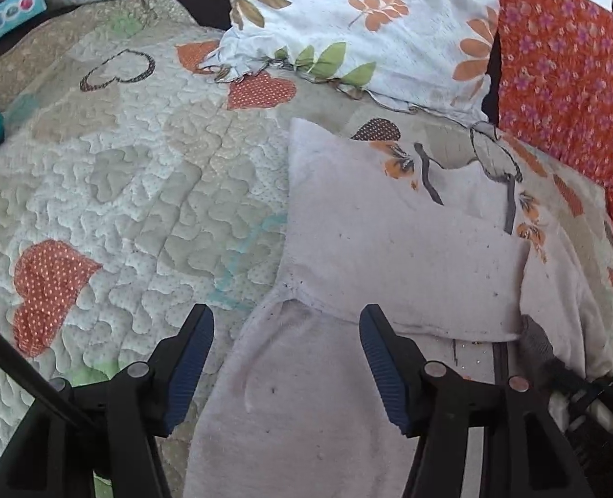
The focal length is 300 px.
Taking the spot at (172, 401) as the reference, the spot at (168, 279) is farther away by 125 mm.
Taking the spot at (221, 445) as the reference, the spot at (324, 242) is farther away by 85 mm.
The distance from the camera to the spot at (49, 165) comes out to 202 mm.
